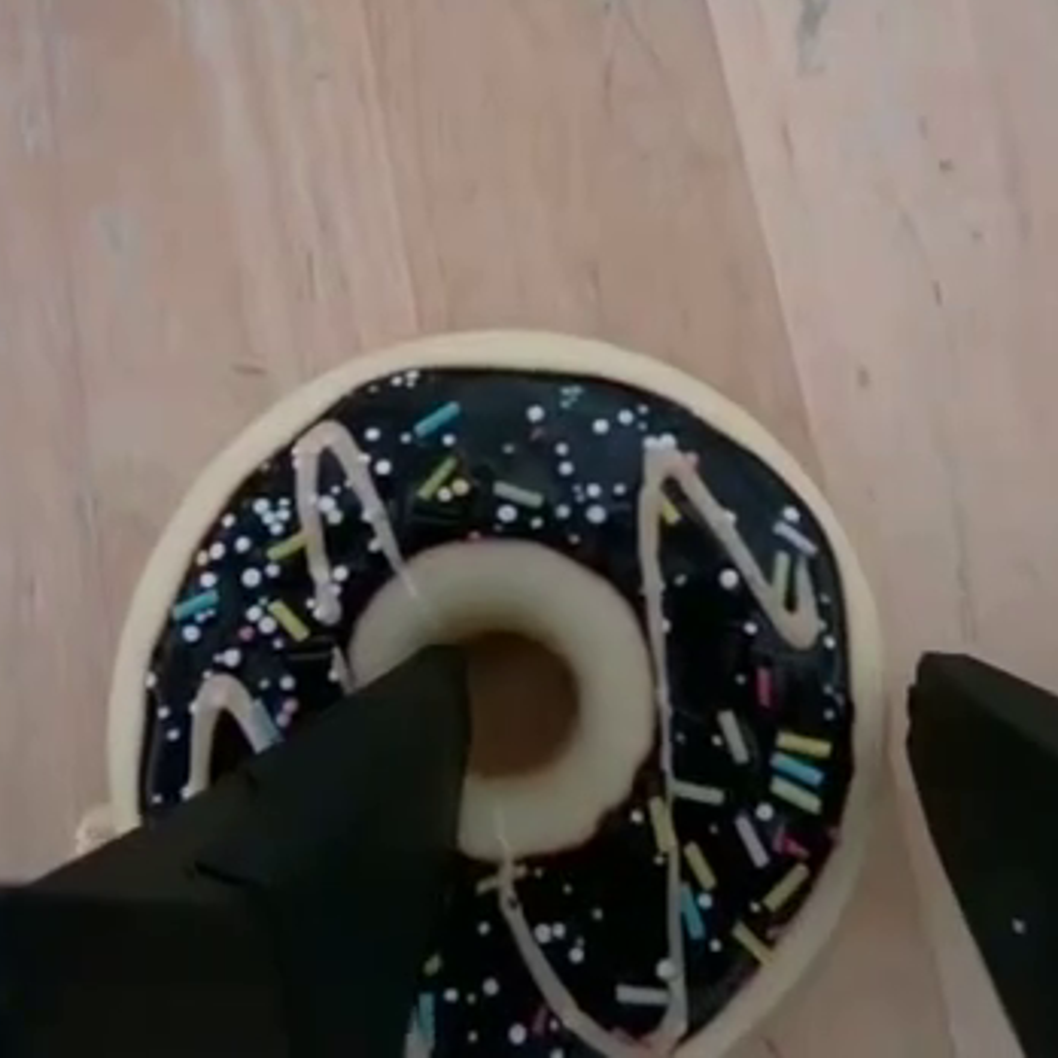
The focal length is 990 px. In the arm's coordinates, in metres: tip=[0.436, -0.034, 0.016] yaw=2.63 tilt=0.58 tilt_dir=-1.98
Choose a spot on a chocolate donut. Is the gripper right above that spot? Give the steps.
Chocolate donut: at (497, 694)
Where the gripper would land: (684, 682)
Error right in the image ≈ -0.020 m
Error up in the image ≈ -0.002 m
Image right, in the arm's axes = (cos(yaw), sin(yaw)) = (cos(2.63), sin(2.63)) = (-0.872, 0.490)
Image up, in the arm's axes = (-sin(yaw), cos(yaw)) = (-0.490, -0.872)
Move = error right * image right + error up * image up = -0.020 * (-0.872, 0.490) + (-0.002) * (-0.490, -0.872) = (0.018, -0.008) m
Target = tip + move = (0.436, -0.034) + (0.018, -0.008) = (0.454, -0.042) m
Length of the move = sqrt(0.018^2 + (-0.008)^2) = 0.01970 m
Lined up (within 0.02 m)? 0.01970 < 0.02, so yes
